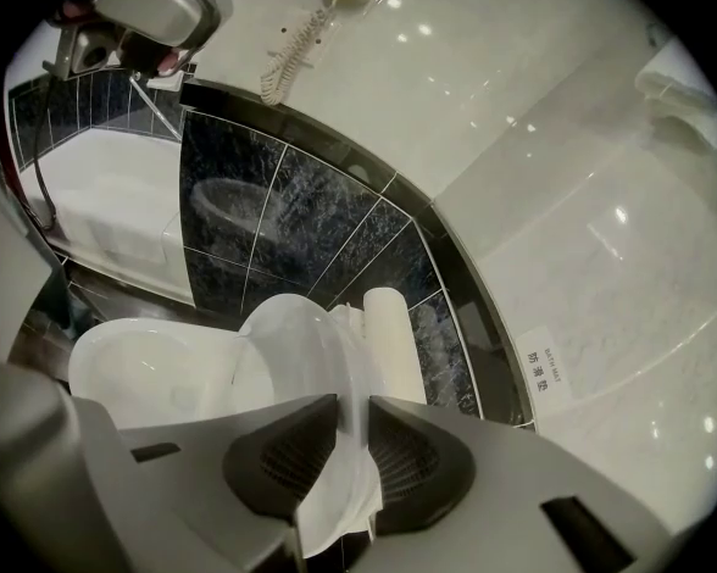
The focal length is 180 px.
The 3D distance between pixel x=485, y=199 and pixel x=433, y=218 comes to 5 inches.
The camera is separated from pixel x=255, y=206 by 16 inches.
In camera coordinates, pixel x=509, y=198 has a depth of 10 inches.
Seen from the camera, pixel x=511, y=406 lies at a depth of 6 inches.
